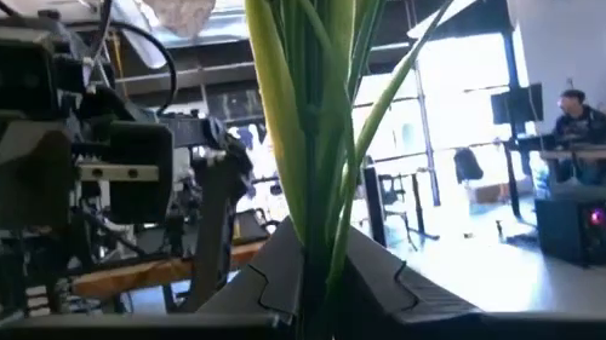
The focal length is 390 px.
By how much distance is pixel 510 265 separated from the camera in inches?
125.55

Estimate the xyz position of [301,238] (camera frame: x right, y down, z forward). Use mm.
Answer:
(0, 15, 87)

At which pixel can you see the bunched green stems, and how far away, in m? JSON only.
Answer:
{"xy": [314, 136], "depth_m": 0.083}

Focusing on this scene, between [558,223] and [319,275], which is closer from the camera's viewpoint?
[319,275]

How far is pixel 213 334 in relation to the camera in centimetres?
3.4

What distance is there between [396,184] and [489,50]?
6.335 ft

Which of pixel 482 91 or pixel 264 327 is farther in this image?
pixel 482 91

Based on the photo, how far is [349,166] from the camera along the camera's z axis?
0.084m

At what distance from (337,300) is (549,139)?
4.333 metres

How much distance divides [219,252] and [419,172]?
4.365 m

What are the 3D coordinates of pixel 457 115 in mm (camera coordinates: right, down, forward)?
(1796, -636, 4668)

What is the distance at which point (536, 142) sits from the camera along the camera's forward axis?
3734 millimetres

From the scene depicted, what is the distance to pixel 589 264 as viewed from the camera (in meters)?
2.927

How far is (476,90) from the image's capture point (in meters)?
4.677

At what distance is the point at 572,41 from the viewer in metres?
4.278

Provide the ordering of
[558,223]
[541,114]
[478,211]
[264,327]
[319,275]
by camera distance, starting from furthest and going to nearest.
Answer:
[478,211], [541,114], [558,223], [319,275], [264,327]

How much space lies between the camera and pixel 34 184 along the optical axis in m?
0.202

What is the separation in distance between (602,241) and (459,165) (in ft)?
5.888
